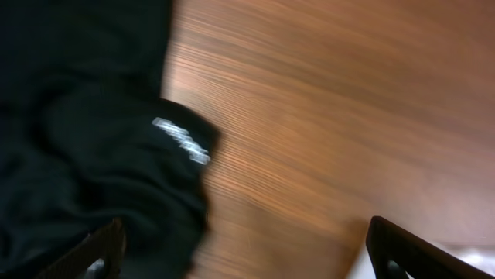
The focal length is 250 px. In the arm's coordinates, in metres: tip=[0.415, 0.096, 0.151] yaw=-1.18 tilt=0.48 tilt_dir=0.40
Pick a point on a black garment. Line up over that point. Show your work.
Black garment: pixel (95, 166)
Going straight down, the gripper lands at: (247, 176)
Gap right in the picture ≈ -0.132 m
Gap up in the picture ≈ 0.012 m
Picture right, in the arm's axes = (cos(yaw), sin(yaw)) = (cos(-1.18), sin(-1.18)) = (0.381, -0.925)
Picture up, in the arm's axes = (-sin(yaw), cos(yaw)) = (0.925, 0.381)
Move = gap right * picture right + gap up * picture up = -0.132 * (0.381, -0.925) + 0.012 * (0.925, 0.381) = (-0.039, 0.127) m
New position = tip + move = (0.415, 0.096) + (-0.039, 0.127) = (0.376, 0.223) m
Length of the move = sqrt((-0.039)^2 + 0.127^2) = 0.133 m
Lined up to begin with (within 0.02 m)? 0.133 >= 0.02, so no
